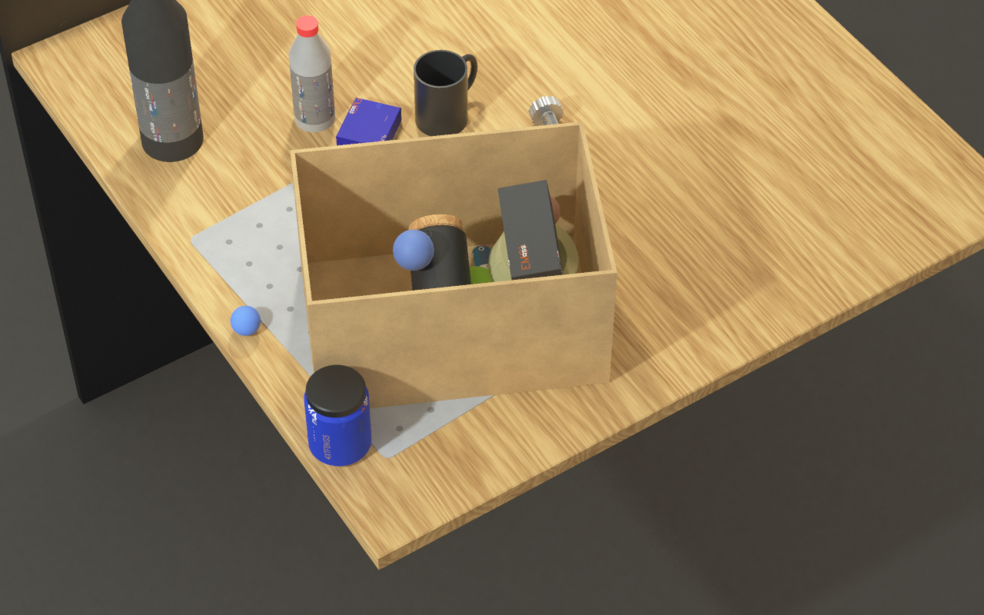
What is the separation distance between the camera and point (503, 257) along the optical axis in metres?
2.912

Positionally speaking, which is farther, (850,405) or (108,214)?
(850,405)

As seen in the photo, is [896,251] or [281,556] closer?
[896,251]

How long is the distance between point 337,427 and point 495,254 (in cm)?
32.7

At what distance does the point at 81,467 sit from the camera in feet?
12.783

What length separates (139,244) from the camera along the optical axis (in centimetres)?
377.9

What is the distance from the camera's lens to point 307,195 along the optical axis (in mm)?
2964

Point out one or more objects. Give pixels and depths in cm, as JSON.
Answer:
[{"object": "jar", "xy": [337, 415], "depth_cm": 277.2}]

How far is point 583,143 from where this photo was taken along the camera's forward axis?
2912mm

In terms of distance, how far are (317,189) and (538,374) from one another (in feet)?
1.243

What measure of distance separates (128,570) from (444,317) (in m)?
1.190

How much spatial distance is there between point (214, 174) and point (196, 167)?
2.9 cm

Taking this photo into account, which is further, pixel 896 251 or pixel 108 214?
pixel 108 214

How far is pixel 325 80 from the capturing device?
316.2 cm

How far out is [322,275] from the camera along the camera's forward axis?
10.016 feet

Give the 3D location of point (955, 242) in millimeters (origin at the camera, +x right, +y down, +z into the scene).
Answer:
(636, -89, 3101)

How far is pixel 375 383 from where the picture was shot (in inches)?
113.20

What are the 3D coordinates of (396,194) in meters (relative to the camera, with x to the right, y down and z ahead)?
(-0.126, -0.150, 2.986)
